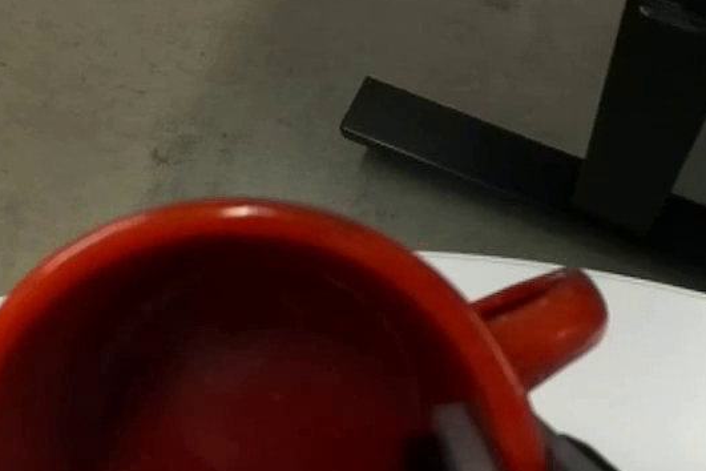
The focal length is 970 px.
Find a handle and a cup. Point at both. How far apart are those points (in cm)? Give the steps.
Handle: at (544, 314), depth ≈ 18.4 cm
Cup: at (213, 365), depth ≈ 20.1 cm
Offset in the image plane ≈ 6.5 cm
Depth offset = 20.1 − 18.4 = 1.7 cm
Straight-line distance = √(offset in the image plane² + depth offset²) = √(6.5² + 1.7²) = 6.7 cm
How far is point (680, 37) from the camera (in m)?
0.665
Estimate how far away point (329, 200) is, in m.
1.130
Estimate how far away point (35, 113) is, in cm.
120.9
